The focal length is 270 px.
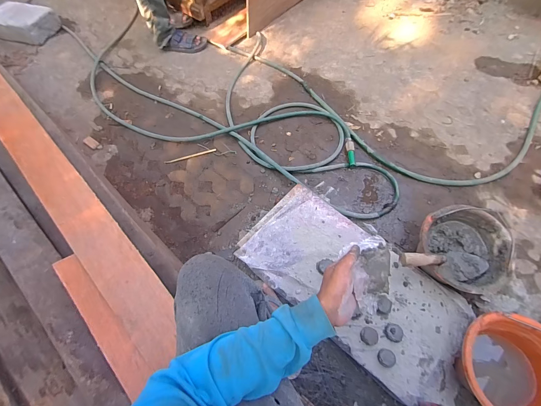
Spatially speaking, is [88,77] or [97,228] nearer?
[97,228]

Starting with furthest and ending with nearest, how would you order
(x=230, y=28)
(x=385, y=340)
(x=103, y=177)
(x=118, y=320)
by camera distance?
(x=230, y=28) → (x=103, y=177) → (x=385, y=340) → (x=118, y=320)

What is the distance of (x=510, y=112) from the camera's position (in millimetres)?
1234

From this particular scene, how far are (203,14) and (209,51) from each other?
0.734ft

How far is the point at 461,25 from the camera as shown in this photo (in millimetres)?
1559

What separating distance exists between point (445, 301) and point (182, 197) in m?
0.917

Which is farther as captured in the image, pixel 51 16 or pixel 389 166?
pixel 51 16

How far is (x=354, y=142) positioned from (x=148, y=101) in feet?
3.065

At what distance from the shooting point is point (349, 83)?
133.1 centimetres

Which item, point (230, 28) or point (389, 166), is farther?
point (230, 28)

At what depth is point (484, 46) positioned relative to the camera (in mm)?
1484

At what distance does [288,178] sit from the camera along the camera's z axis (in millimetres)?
1033

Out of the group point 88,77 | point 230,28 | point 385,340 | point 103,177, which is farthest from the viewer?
point 230,28

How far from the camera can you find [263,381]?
38.9cm

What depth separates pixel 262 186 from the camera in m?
1.054

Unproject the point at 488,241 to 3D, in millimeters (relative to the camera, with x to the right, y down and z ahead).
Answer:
(656, 118, 827)

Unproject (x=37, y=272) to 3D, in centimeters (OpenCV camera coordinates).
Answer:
(-60.5, 18.1, 71.2)

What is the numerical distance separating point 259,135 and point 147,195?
0.507 m

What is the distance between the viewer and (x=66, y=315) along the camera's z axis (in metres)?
0.673

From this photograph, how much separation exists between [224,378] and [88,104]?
1.343 m

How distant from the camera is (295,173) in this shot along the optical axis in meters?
1.068

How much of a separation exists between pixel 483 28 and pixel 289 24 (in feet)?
3.580

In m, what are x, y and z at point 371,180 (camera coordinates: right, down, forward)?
(0.390, -0.087, 1.061)
